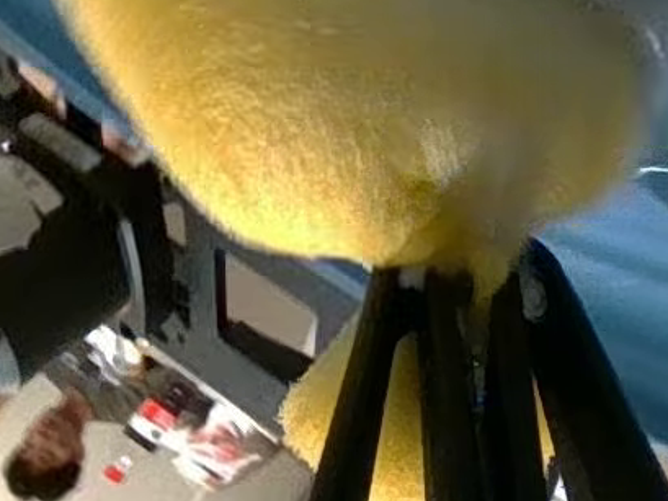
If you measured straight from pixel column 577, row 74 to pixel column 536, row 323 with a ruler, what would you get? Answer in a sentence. A straight line from pixel column 577, row 74 to pixel column 536, row 323 would be 2.8 centimetres long.
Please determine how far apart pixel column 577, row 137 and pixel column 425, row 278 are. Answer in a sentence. distance from pixel column 577, row 137 to pixel column 425, row 278 is roughly 2.3 centimetres
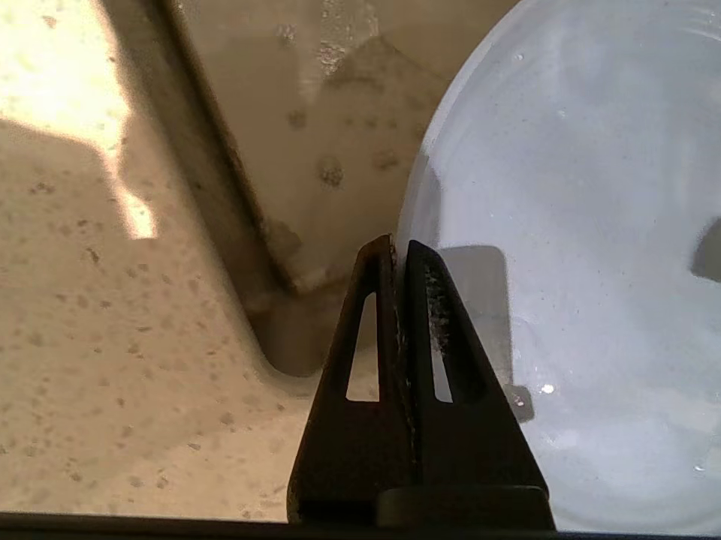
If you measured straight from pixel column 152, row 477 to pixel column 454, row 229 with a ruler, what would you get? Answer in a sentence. A straight line from pixel column 152, row 477 to pixel column 454, row 229 would be 11.7 centimetres long.
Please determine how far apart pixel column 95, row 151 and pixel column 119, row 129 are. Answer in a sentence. distance from pixel column 95, row 151 to pixel column 119, row 129 is roughly 1.0 centimetres
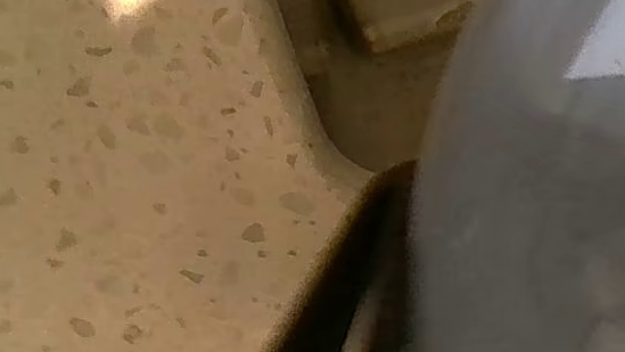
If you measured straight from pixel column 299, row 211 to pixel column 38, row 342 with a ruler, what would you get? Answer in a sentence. A straight line from pixel column 299, row 211 to pixel column 38, row 342 would be 4.9 centimetres long.
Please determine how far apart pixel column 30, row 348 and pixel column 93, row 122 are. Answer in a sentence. distance from pixel column 30, row 348 to pixel column 93, row 122 is roughly 4.0 centimetres
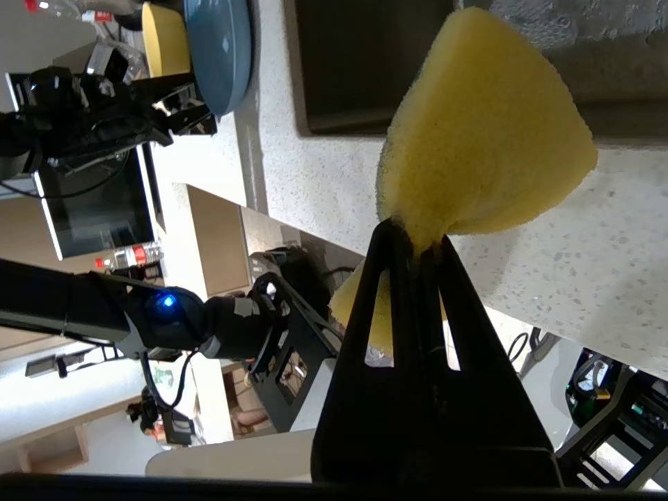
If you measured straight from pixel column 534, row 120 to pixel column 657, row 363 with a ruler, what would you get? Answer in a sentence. A straight line from pixel column 534, row 120 to pixel column 657, row 363 would be 14.2 centimetres long.
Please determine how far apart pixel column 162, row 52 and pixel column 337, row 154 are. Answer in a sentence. distance from pixel column 162, row 52 to pixel column 337, row 154 is roughly 47.4 centimetres
